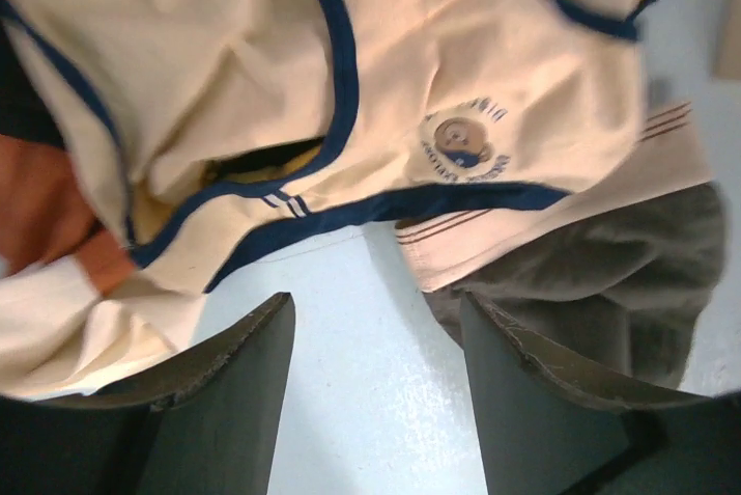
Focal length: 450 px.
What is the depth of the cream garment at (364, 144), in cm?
16.7
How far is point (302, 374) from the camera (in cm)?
26.0
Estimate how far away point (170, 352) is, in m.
0.225
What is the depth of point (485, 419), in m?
0.115
